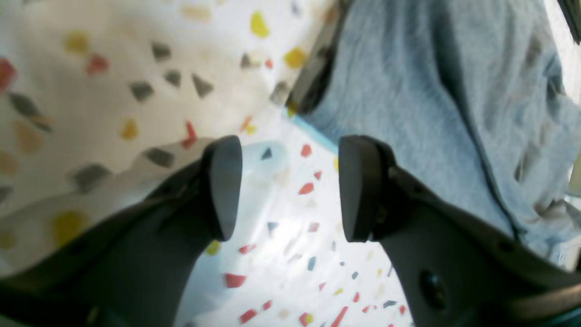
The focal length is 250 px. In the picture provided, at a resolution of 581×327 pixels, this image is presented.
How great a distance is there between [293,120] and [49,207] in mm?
111

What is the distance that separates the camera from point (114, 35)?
0.308 feet

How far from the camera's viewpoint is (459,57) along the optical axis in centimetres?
19.7

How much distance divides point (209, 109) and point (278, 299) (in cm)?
11.6

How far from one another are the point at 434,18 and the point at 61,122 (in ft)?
0.785

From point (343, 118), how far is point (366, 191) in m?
0.084

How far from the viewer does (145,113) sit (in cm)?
10.2

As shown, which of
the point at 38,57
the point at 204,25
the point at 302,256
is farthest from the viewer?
the point at 302,256

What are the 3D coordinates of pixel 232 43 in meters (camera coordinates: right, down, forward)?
(-0.030, -0.059, 0.118)

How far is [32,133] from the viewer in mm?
84

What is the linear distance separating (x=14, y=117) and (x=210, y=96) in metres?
0.067

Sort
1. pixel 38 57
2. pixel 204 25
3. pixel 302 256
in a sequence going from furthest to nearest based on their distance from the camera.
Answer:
1. pixel 302 256
2. pixel 204 25
3. pixel 38 57

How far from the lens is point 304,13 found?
136mm

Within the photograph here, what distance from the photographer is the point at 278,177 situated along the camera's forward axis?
13.9 centimetres

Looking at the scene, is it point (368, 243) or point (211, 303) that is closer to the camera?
point (211, 303)

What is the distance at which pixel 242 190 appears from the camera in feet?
0.421

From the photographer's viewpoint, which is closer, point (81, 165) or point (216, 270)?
point (81, 165)

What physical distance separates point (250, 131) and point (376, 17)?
0.380 feet

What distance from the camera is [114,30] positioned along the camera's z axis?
94 mm

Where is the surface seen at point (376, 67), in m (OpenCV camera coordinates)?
(0.055, -0.066, 0.166)

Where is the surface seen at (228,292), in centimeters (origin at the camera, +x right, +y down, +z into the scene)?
(-3.5, 6.7, 13.1)

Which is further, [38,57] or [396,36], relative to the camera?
[396,36]

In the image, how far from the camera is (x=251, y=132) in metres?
0.128
